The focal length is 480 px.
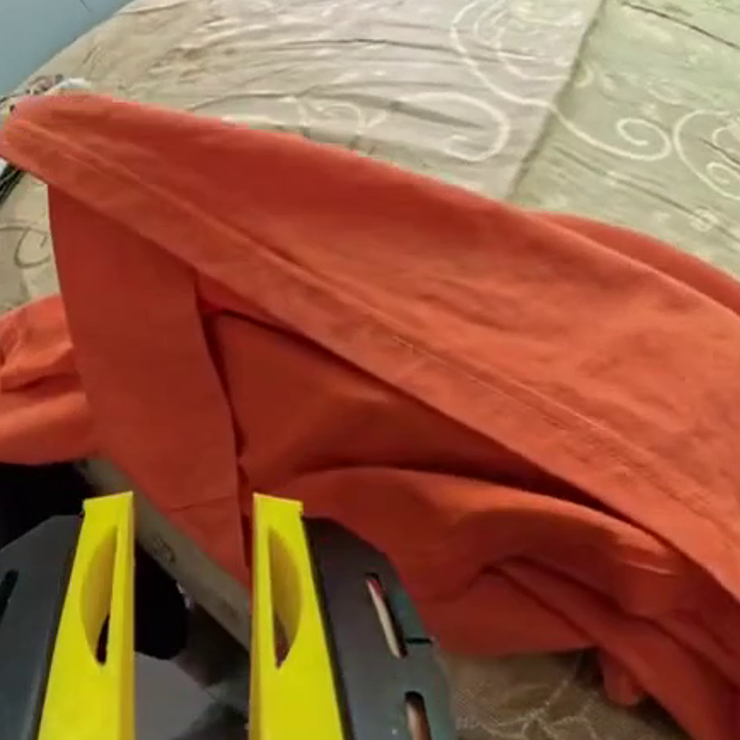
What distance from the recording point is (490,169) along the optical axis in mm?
371

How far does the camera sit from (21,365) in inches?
12.22

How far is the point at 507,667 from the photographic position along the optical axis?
0.635 feet

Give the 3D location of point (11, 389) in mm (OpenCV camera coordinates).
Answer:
(-279, -1, 312)

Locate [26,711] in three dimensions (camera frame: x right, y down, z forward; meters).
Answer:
(-0.049, 0.049, 0.045)

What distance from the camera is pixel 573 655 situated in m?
0.189

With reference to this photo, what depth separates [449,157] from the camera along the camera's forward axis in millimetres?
387

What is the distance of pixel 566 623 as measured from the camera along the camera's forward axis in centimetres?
17.3

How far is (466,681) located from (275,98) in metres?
0.560

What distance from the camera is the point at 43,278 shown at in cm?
41.0

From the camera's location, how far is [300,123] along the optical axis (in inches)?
18.13

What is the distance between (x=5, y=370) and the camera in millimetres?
312

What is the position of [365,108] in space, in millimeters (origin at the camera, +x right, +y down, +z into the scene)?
(13, -253, 454)
